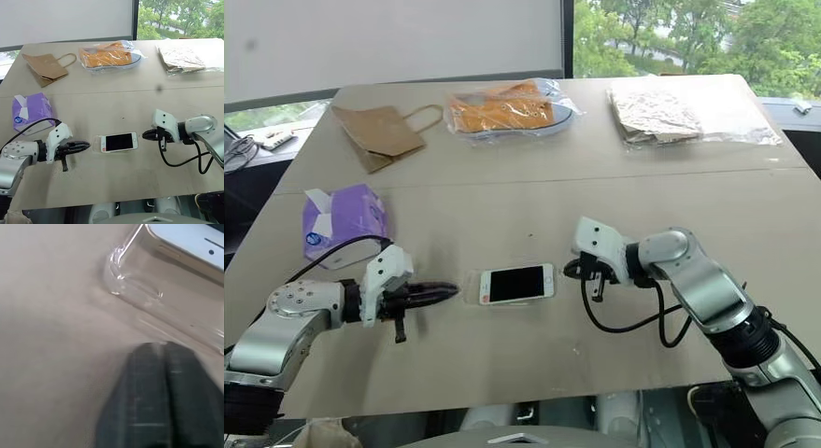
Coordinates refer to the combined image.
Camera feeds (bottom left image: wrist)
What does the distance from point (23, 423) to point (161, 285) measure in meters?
0.069

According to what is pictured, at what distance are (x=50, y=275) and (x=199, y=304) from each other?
5.7 centimetres

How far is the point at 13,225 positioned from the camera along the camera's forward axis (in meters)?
0.116

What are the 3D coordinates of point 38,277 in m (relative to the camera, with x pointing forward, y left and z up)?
(0.112, 0.027, 0.021)

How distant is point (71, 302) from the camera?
0.119m

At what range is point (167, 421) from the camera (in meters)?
0.063

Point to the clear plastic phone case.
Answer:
[182, 305]

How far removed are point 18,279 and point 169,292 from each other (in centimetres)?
5.7

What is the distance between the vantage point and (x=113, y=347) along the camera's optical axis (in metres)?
0.115

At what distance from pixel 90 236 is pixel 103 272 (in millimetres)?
16

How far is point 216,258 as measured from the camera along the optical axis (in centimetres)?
11.1

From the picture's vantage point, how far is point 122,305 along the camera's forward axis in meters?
0.120

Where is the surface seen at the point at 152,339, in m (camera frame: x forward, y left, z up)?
(0.119, -0.016, -0.001)

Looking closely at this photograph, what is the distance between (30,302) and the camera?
117mm

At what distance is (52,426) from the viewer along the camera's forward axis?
9.6 centimetres
